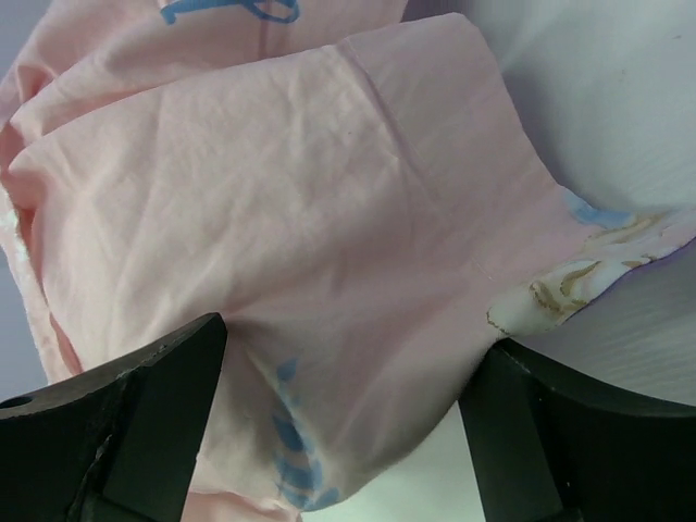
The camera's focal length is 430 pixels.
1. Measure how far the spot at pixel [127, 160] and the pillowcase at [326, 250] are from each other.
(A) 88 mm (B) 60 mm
A
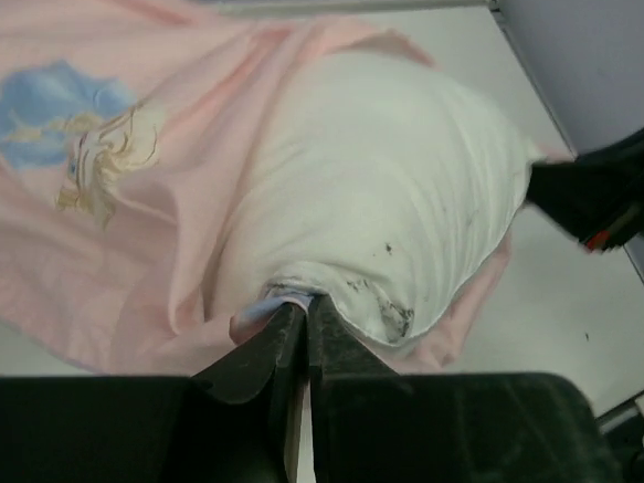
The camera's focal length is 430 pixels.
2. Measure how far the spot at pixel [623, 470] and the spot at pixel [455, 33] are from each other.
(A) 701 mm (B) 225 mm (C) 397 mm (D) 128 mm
A
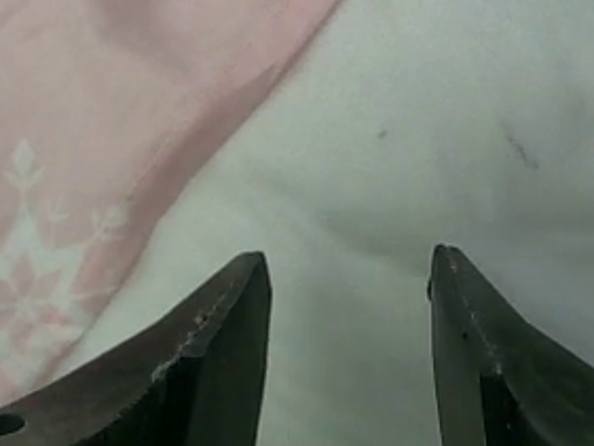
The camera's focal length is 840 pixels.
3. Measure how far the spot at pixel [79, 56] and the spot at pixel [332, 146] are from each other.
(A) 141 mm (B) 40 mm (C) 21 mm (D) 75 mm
D
